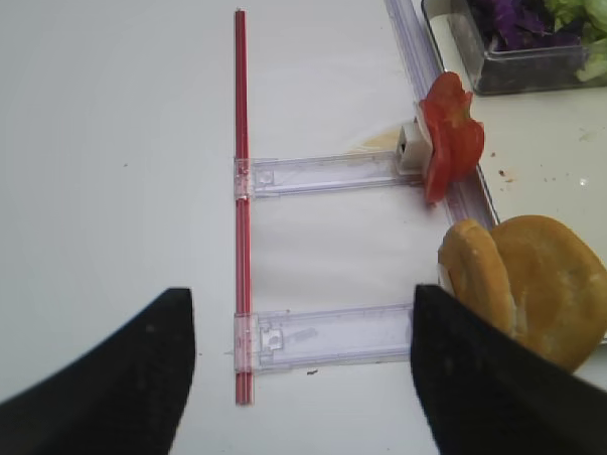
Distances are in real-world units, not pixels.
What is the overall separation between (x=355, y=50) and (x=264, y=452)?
36.4cm

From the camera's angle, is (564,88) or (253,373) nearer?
(253,373)

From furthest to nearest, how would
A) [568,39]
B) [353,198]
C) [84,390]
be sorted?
[568,39] > [353,198] > [84,390]

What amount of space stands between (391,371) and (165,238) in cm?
19.1

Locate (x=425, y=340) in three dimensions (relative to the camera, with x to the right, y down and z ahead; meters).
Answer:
(0.027, 0.025, 0.110)

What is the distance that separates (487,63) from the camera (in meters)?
0.41

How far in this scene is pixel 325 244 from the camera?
0.37m

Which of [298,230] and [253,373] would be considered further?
[298,230]

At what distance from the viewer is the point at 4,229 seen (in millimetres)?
389

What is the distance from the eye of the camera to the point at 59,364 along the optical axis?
0.33 meters

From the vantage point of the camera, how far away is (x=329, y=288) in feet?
1.16

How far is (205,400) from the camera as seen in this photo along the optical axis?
12.52 inches

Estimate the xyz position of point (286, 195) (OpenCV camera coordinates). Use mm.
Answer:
(-14, -26, 395)

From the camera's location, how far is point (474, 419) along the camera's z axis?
0.281 feet

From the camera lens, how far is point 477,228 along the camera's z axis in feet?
0.90

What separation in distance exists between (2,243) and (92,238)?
2.71 inches

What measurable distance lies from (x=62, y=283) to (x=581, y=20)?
1.590ft

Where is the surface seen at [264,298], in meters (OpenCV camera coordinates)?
(-0.028, 0.050, 0.351)

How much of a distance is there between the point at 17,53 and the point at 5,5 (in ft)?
0.30

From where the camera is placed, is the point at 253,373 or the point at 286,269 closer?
the point at 253,373

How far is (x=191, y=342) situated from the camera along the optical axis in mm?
120

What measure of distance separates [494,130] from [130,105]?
0.33 meters

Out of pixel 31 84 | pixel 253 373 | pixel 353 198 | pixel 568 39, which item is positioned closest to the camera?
pixel 253 373
